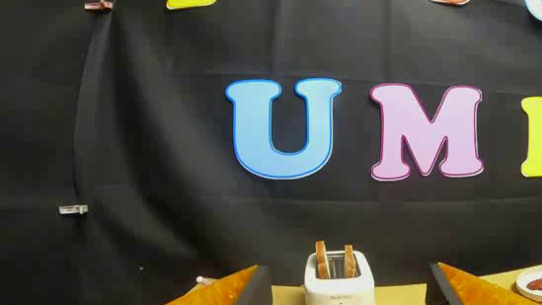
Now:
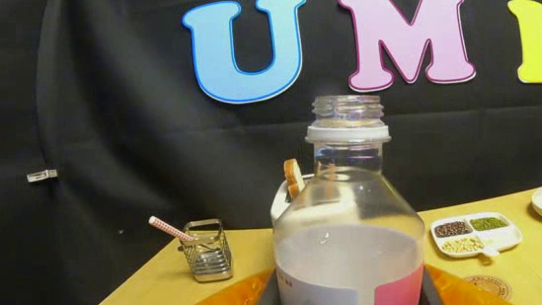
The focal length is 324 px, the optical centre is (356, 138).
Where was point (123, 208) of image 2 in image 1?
[151, 253]
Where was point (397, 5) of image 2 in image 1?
[421, 102]
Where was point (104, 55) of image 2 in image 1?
[146, 109]
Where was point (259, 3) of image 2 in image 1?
[298, 87]
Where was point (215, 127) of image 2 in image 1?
[248, 196]
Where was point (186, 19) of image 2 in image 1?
[229, 91]
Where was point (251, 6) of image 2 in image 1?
[291, 89]
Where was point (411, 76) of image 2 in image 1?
[426, 169]
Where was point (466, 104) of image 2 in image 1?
[472, 194]
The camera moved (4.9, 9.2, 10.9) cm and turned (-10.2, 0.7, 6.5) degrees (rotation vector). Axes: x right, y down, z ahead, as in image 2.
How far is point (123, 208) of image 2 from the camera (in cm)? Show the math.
Match in image 1: (151, 253)
Lens distortion: too large to triangulate
Depth ≈ 67.7 cm
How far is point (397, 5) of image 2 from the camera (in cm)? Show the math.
Match in image 1: (421, 102)
Lens distortion: too large to triangulate
Depth ≈ 79.8 cm
